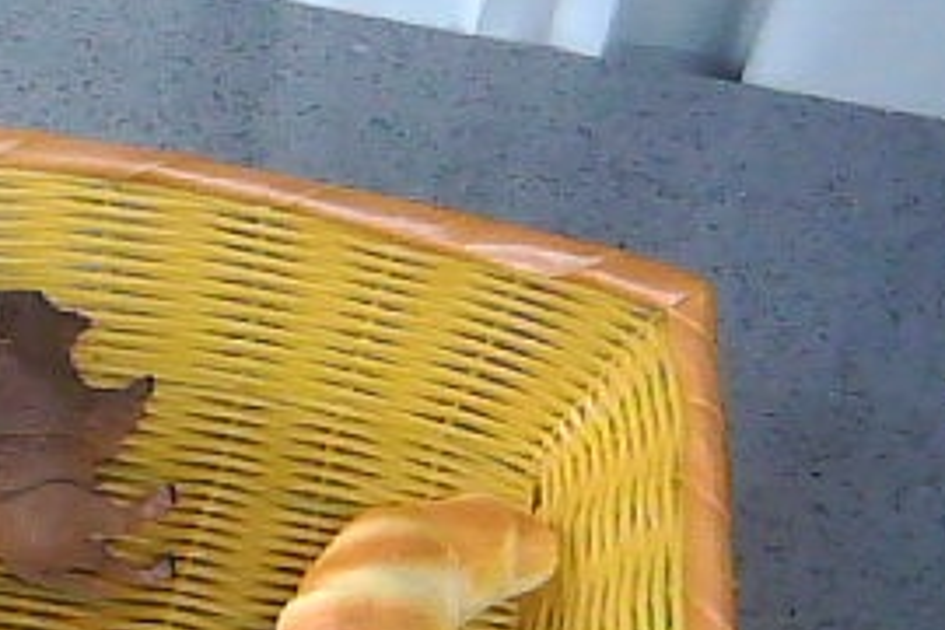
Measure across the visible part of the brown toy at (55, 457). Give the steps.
True size: about 8.7 cm
Opposite edges: (28, 292), (78, 589)
Size in the image = sqrt((78 - 28)^2 + (589 - 292)^2) = 301 px
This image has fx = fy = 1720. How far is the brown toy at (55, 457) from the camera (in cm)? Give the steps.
Depth = focal length * true size / size in the image = 1720 * 8.7 / 301 = 49.7 cm
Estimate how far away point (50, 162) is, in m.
0.50
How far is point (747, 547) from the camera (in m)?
0.53
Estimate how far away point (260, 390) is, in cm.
52.4
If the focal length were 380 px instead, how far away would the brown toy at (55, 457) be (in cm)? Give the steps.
Depth = focal length * true size / size in the image = 380 * 8.7 / 301 = 11.0 cm
